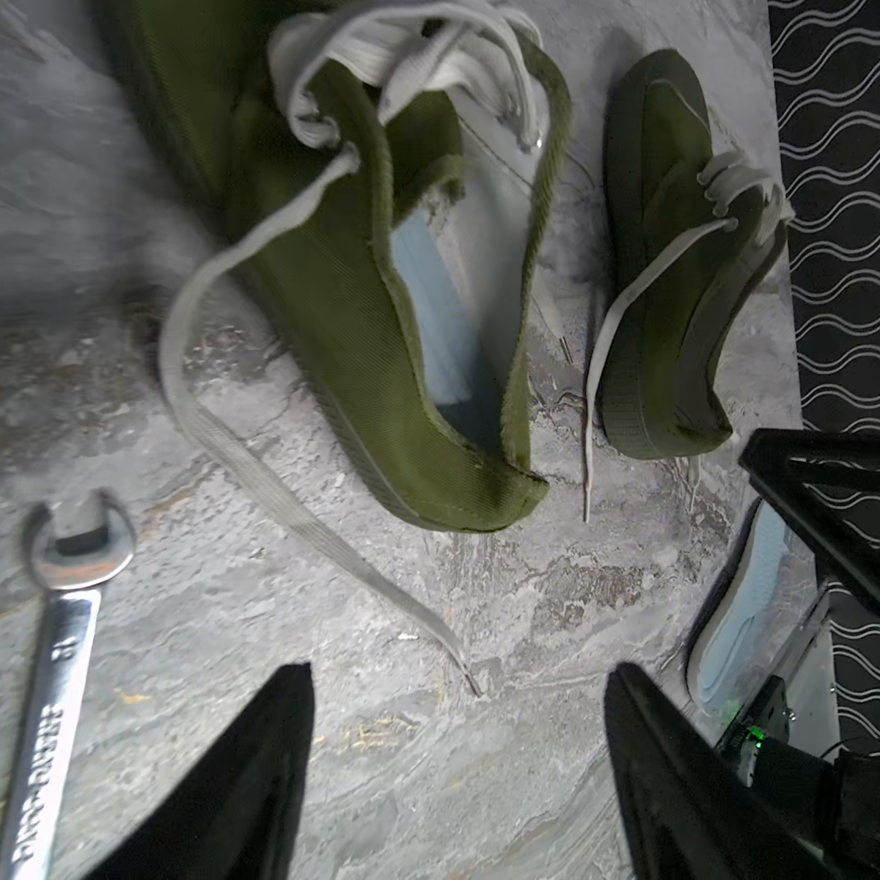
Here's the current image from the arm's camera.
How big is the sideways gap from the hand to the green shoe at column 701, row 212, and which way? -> Close to 14.3cm right.
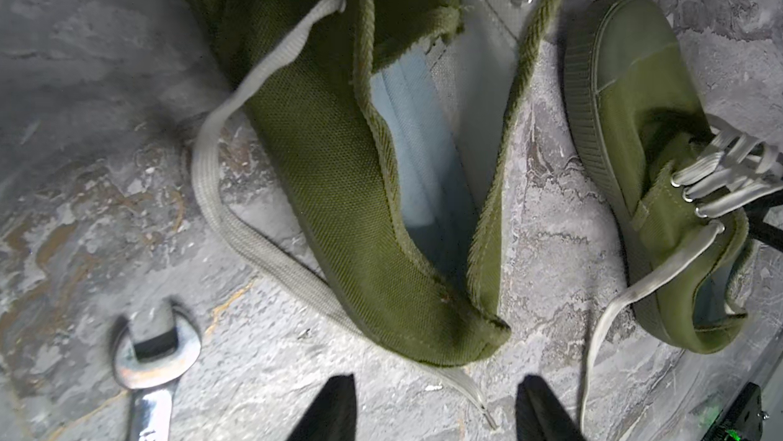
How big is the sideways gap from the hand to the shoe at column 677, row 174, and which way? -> Close to 16.2cm right.
